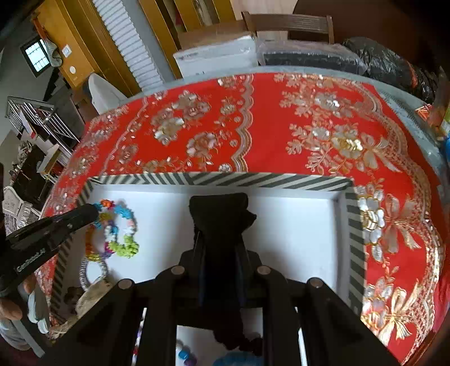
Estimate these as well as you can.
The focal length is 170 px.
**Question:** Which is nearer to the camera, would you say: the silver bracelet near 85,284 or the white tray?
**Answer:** the white tray

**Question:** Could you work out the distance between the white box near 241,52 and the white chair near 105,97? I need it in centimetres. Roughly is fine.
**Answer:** about 85 cm

